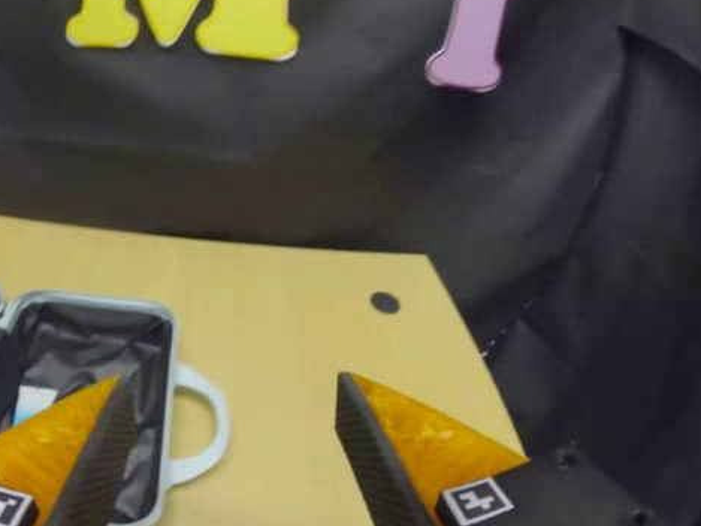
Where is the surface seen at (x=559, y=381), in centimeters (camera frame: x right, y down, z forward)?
(55.7, 34.6, 115.9)

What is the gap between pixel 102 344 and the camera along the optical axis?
0.569 m

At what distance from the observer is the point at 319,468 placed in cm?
54.9

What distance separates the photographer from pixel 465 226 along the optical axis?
97.1 cm

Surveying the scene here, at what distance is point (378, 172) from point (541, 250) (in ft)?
1.567

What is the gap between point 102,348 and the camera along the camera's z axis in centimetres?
56.3

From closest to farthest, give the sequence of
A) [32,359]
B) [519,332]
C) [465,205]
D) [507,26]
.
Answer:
[32,359], [507,26], [465,205], [519,332]

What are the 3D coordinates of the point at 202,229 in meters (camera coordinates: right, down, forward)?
(-0.265, -0.070, 0.856)

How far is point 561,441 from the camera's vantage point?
1.134 m

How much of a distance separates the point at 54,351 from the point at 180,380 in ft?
0.560

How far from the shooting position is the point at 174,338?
0.573m

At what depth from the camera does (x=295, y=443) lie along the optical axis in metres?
0.574

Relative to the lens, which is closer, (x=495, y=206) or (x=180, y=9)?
(x=180, y=9)

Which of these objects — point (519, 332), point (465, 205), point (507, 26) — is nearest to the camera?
point (507, 26)

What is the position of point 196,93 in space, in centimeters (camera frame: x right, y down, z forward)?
(-22.8, -30.0, 68.9)

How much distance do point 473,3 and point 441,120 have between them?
23.5cm

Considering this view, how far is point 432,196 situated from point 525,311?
51.1cm

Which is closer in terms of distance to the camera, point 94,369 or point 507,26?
point 94,369

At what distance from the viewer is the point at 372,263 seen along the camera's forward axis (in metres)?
0.946

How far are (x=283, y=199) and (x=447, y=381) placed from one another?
444 mm

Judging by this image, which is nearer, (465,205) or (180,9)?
(180,9)

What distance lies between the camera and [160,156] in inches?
29.40

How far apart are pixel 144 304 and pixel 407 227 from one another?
529mm
